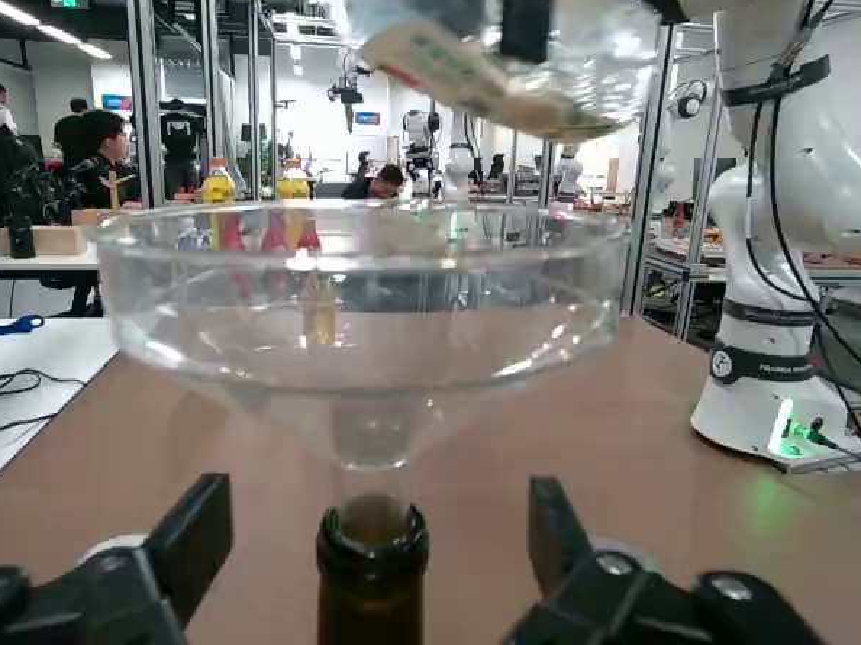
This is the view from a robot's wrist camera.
The dark bottle at (x=373, y=544): how do the jaws need to move on all three axes to get there? -> left 0.001 m; down 0.007 m; back 0.017 m
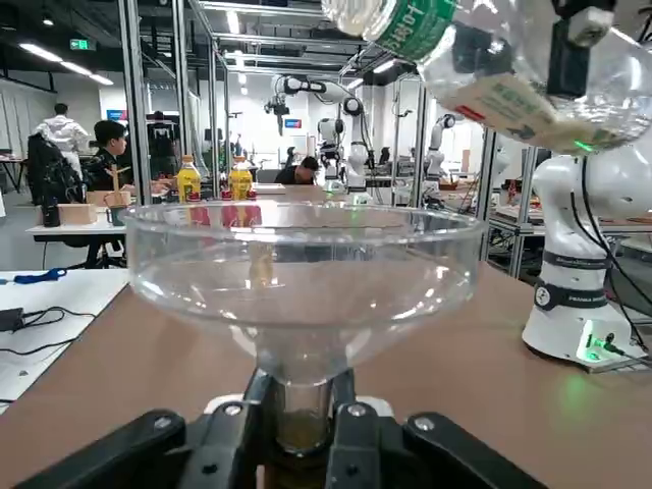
The bottle at (x=481, y=53): how do the jaws need to move on all three axes to get there? -> right 0.116 m; up 0.174 m; forward 0.150 m
